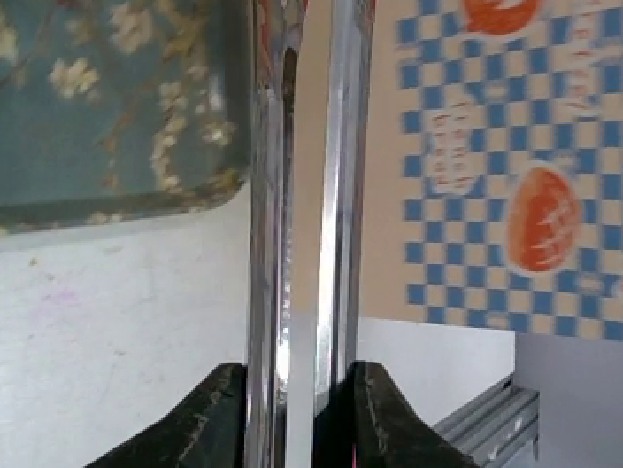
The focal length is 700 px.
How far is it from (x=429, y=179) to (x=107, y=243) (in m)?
0.170

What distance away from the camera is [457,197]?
0.365m

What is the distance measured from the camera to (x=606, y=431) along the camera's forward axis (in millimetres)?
804

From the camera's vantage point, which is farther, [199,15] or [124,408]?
[199,15]

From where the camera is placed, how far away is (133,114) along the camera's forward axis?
1.186 feet

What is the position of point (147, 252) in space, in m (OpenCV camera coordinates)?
(-0.088, 0.011, 0.375)

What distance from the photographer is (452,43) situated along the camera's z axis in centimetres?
35.6

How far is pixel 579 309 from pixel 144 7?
0.872 feet

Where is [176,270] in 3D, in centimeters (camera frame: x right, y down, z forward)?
(-7.6, 2.1, 39.1)

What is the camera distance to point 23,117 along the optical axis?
31.4 centimetres

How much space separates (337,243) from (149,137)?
248 millimetres

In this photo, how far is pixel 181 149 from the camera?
1.273ft

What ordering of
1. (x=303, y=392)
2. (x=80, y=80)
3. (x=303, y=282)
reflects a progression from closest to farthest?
(x=80, y=80) < (x=303, y=282) < (x=303, y=392)

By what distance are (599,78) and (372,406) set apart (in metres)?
0.255

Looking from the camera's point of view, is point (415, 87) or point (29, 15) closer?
point (29, 15)

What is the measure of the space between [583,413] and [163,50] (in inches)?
26.75

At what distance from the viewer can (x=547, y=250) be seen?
13.47 inches

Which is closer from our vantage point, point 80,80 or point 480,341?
point 80,80

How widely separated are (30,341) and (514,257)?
9.40 inches

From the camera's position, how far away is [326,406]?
123 millimetres

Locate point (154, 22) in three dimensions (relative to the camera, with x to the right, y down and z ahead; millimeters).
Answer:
(-81, -109, 371)

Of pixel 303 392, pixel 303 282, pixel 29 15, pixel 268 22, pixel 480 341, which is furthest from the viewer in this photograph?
pixel 480 341

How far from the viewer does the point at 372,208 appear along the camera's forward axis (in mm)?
392
